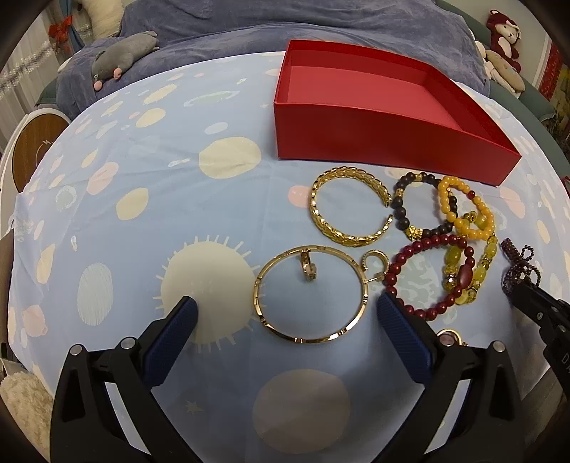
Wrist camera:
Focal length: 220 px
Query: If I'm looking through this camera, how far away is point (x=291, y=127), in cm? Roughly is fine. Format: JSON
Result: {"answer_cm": 14}
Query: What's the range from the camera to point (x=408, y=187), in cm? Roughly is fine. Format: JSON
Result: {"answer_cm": 15}
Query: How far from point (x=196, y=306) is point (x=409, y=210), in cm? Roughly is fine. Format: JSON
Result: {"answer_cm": 15}
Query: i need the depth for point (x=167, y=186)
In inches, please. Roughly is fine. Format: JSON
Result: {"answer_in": 6}
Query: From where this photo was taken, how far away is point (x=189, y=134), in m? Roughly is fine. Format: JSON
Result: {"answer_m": 0.19}
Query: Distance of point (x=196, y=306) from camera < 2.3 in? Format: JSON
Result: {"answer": false}
